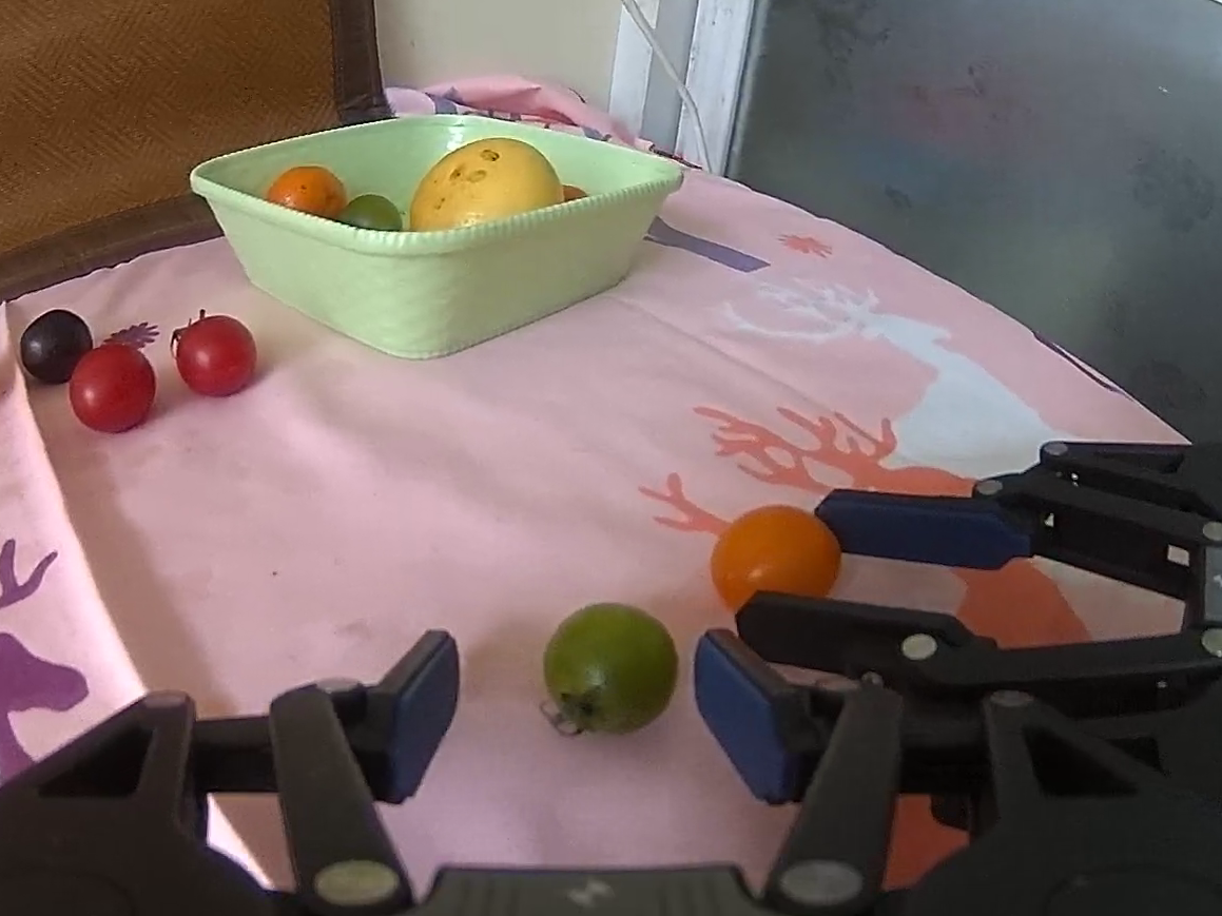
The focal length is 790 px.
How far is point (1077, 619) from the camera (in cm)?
21.6
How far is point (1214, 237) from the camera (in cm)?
35.9
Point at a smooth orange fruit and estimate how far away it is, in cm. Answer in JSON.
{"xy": [774, 554], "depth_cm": 18.6}
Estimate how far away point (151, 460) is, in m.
0.22
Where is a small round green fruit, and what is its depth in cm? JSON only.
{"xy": [611, 666], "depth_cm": 14.5}
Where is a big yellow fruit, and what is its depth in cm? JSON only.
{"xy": [486, 183], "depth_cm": 28.6}
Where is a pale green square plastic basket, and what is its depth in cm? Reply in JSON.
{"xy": [400, 289], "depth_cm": 25.2}
